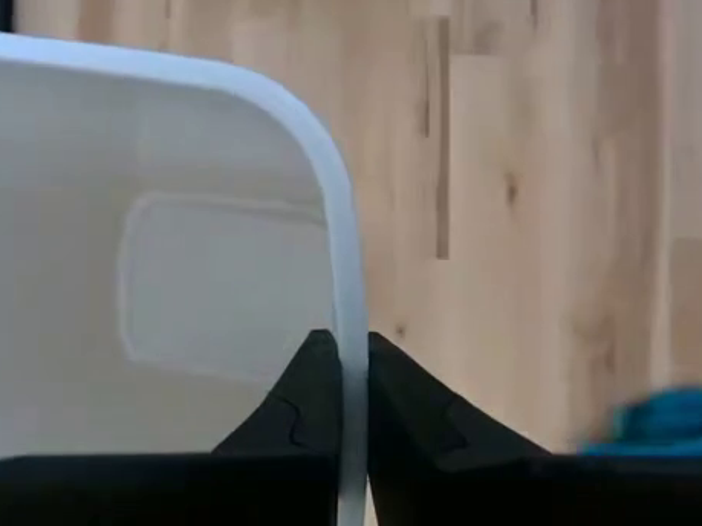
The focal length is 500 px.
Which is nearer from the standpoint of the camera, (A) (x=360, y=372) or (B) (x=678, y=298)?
(A) (x=360, y=372)

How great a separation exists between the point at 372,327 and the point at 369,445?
1.024ft

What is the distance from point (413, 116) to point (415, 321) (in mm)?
166

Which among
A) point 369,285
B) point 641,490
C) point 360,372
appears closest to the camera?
point 641,490

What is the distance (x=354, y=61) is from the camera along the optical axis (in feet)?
1.34

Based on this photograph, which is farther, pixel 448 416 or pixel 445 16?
pixel 445 16

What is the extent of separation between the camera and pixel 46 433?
0.525ft

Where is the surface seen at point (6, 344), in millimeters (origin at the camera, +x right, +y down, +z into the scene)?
(-116, 28, 157)

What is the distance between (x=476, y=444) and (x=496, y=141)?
38.3cm

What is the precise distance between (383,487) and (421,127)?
1.185 feet

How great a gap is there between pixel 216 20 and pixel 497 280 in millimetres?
313

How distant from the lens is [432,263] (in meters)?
0.41

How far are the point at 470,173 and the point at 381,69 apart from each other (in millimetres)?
111

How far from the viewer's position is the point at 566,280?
411mm

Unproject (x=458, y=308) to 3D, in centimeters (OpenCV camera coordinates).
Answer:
(8.5, 3.6, 40.5)

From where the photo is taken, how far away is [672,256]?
0.42 meters

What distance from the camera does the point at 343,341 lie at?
0.10 m

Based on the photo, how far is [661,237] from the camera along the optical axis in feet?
1.36

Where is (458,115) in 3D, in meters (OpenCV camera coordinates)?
(0.086, -0.119, 0.410)

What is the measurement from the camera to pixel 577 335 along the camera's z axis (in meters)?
0.41

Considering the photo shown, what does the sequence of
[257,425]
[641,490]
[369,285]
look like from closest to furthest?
[641,490] < [257,425] < [369,285]

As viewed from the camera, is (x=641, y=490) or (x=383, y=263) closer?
(x=641, y=490)

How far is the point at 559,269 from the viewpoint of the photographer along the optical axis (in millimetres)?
411
